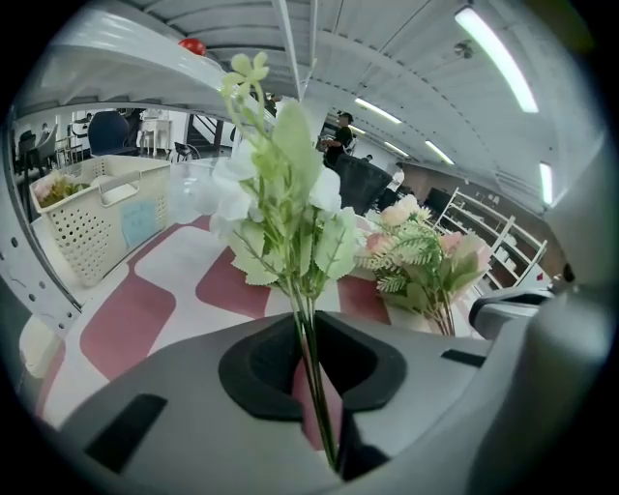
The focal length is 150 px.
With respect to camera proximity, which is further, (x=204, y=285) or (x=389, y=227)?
(x=389, y=227)

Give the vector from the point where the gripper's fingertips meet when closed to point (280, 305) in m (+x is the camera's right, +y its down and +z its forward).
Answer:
(-0.033, 0.004, 0.015)

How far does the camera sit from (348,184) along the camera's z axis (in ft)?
3.954

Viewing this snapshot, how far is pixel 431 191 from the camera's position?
12.629ft

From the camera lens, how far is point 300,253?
0.112 meters

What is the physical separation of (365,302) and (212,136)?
15.761ft

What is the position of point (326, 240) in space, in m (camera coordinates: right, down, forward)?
(0.015, -0.002, 0.115)

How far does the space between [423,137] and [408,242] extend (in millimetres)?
5375

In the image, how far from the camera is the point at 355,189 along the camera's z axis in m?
1.227

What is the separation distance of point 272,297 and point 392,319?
142 millimetres

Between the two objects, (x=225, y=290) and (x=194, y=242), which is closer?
(x=225, y=290)

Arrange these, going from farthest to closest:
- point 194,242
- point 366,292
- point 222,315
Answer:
point 366,292
point 194,242
point 222,315

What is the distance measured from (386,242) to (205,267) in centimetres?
20.0

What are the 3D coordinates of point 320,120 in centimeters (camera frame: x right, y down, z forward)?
(40.8, -396.5, 387.8)

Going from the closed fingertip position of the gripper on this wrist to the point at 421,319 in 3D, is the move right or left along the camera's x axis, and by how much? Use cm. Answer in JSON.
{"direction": "right", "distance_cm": 15.0}

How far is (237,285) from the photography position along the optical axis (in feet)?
0.415

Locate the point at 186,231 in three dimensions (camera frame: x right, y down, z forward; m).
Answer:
(-0.155, -0.015, 0.154)

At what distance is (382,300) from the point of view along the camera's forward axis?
0.172 m

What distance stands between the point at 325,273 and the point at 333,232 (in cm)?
3.4

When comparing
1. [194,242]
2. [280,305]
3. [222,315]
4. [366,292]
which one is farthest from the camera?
[366,292]

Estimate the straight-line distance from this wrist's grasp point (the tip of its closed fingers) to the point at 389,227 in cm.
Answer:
13.2

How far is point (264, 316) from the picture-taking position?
112 mm

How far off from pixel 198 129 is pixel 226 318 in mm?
4700

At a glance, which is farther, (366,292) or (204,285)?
(366,292)

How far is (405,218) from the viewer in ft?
0.535

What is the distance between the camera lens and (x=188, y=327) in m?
0.080

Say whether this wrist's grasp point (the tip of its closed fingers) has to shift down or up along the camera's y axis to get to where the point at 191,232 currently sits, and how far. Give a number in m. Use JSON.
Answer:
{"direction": "up", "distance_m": 0.067}
